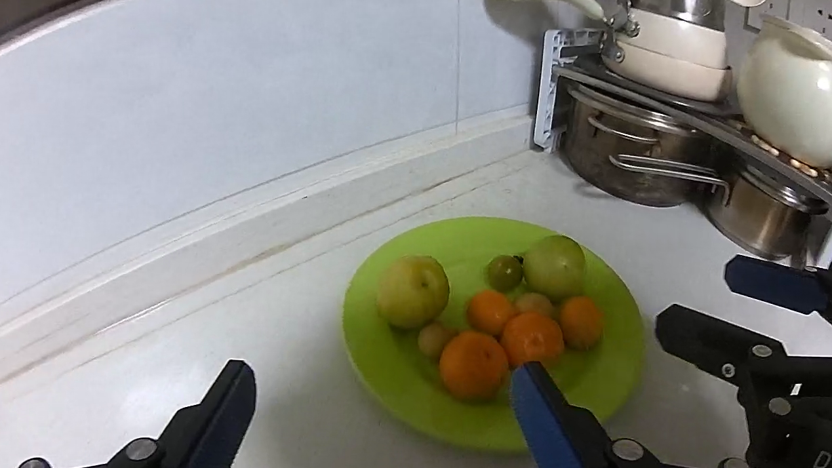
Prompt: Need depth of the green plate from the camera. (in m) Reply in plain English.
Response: 0.239 m.

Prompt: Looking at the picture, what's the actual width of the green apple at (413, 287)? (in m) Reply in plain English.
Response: 0.048 m or so.

